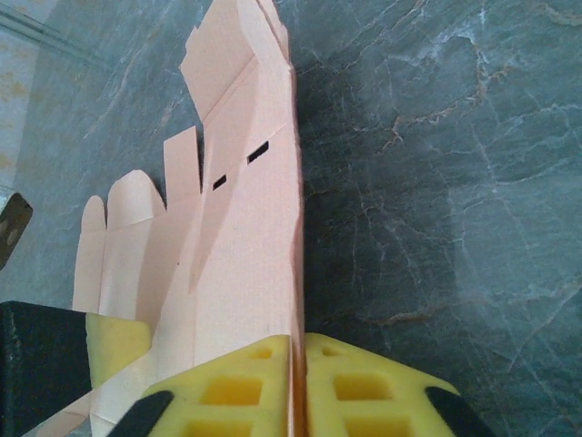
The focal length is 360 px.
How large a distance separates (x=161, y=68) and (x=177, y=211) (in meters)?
0.135

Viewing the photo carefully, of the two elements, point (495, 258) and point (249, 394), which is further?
point (495, 258)

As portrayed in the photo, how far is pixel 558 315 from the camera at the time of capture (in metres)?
0.093

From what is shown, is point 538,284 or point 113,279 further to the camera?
point 113,279

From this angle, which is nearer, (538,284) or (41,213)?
(538,284)

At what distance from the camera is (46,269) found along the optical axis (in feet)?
1.336

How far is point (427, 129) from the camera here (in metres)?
0.126

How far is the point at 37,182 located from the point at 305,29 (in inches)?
19.69

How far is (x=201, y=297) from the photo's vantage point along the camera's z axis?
19.1 centimetres

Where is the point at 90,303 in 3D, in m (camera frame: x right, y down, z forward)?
(-0.171, 0.074, 0.295)

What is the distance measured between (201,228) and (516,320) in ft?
0.510

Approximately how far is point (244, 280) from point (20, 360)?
9.8 centimetres

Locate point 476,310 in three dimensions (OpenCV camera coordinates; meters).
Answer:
(0.055, 0.029, 0.106)

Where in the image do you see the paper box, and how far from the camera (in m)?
(245, 228), 0.171 m

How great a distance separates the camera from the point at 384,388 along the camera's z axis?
2.77 inches

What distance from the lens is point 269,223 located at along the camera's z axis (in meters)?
0.159

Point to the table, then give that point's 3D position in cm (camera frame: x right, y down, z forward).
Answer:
[436,182], at (4.8, -1.1, 12.1)

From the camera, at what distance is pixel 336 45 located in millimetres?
162

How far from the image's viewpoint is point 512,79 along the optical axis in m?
0.110
